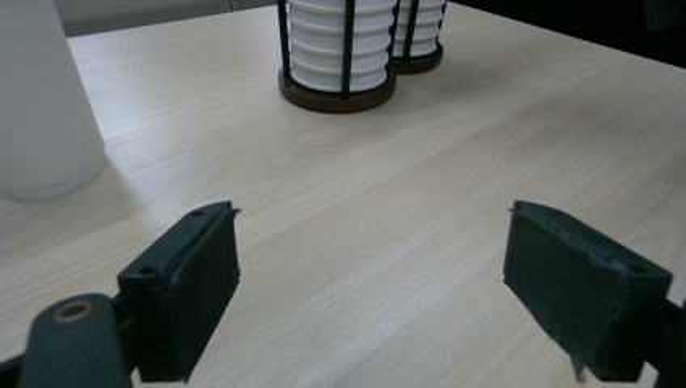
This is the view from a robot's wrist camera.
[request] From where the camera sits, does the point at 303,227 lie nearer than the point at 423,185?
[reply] yes
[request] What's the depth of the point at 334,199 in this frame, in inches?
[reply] about 8.3 inches
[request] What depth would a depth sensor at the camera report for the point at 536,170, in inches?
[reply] about 9.5 inches
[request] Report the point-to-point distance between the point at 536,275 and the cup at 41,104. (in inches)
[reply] about 9.0 inches
